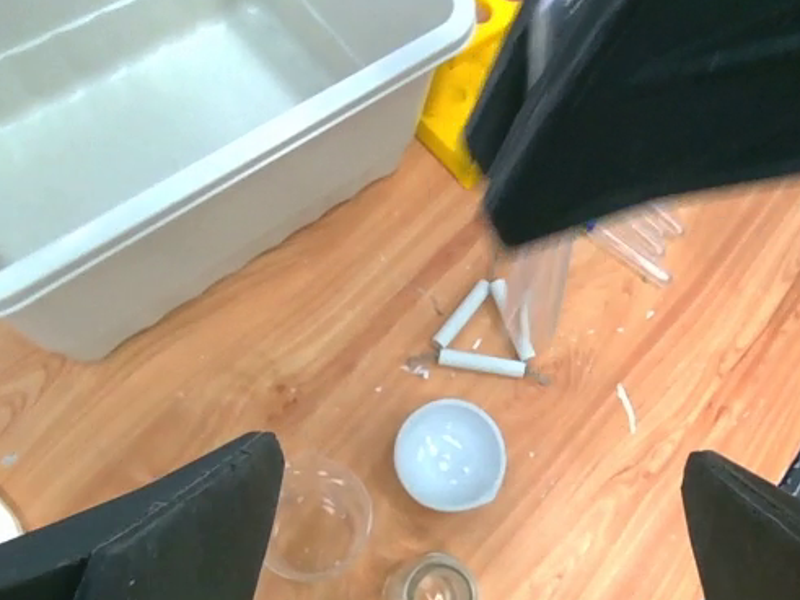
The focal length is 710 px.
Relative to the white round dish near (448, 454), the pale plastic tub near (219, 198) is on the left in the image.
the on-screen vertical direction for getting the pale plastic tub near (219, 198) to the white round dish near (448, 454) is down
